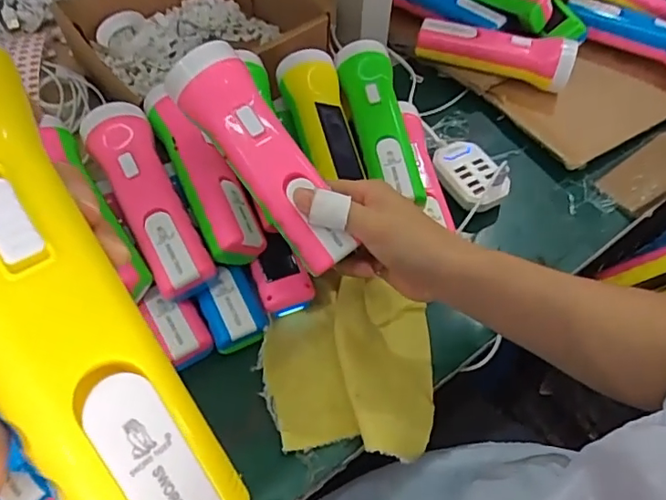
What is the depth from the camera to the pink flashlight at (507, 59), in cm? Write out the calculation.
Opposite edges: (419, 31), (573, 69)
True size across the line of sight ~ 16.9 cm
Apparent size = sqrt((573 - 419)**2 + (69 - 31)**2) = 159 px
Focal length ~ 540 px
Distance = focal length * true size / apparent size = 540 * 16.9 / 159 = 57.4 cm
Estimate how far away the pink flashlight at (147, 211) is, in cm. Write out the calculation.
Opposite edges: (101, 105), (195, 289)
True size across the line of sight ~ 15.7 cm
Apparent size = sqrt((195 - 101)**2 + (289 - 105)**2) = 207 px
Distance = focal length * true size / apparent size = 540 * 15.7 / 207 = 41.0 cm
